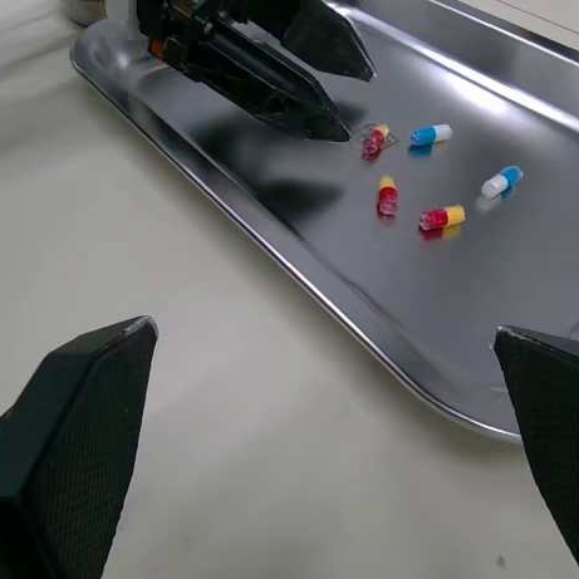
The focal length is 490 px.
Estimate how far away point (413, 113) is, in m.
0.26
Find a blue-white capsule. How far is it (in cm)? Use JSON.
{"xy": [430, 135], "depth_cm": 23.5}
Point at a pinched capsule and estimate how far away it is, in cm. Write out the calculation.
Pixel: (446, 216)
Endpoints: (420, 222), (465, 213)
Size in pixels = √((465 - 420)² + (222 - 213)²) = 46 px
Real size ≈ 2.0 cm
Depth = focal length × real size / size in pixels = 490 × 2.0 / 46 = 21.3 cm
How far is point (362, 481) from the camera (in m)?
0.14
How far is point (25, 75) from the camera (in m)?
0.28
